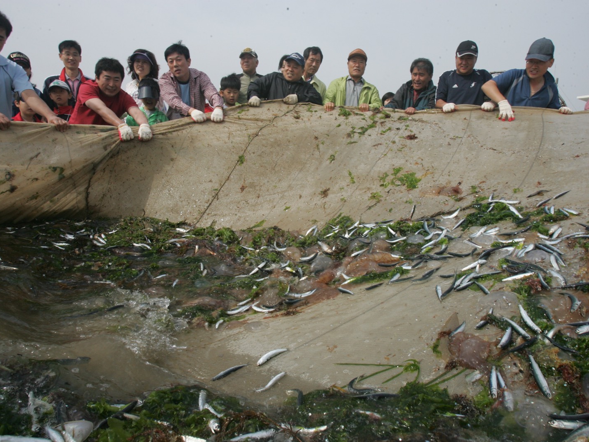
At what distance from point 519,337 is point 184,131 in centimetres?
548

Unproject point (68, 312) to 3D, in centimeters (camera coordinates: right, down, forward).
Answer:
(-204, 83, 367)

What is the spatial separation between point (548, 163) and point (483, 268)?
2548mm

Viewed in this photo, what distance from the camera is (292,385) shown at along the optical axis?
274 centimetres

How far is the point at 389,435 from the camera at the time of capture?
2.21 meters

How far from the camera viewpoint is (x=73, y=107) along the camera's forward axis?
6834 millimetres

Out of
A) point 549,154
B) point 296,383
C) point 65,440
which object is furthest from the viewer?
point 549,154

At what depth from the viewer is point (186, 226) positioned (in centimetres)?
622

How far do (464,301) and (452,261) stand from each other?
0.75 metres

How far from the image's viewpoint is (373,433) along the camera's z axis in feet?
7.31

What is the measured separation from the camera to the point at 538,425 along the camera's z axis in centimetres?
222

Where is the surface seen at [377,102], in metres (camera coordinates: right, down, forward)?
(1.43, -2.05, 7.05)

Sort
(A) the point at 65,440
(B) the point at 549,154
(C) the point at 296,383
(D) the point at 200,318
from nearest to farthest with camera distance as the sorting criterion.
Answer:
(A) the point at 65,440
(C) the point at 296,383
(D) the point at 200,318
(B) the point at 549,154

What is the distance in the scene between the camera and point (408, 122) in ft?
20.7

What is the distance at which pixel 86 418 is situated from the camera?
90.7 inches

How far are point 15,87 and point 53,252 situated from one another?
2.45m

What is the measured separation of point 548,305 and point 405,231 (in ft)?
6.65

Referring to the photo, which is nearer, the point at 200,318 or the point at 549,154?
the point at 200,318

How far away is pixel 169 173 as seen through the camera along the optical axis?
6515 mm

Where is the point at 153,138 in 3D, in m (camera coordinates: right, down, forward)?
(-2.23, -1.31, 6.41)

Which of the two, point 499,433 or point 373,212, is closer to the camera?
point 499,433

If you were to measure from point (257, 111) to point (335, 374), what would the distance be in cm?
487

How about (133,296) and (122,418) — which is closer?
(122,418)
